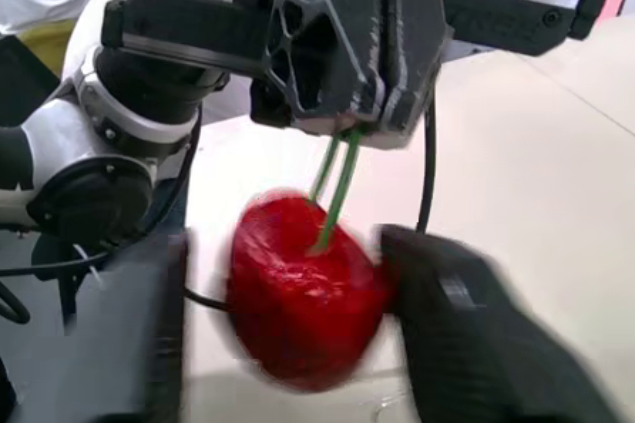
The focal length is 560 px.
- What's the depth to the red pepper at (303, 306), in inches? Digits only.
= 3.3
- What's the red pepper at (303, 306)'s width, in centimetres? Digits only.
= 2.8
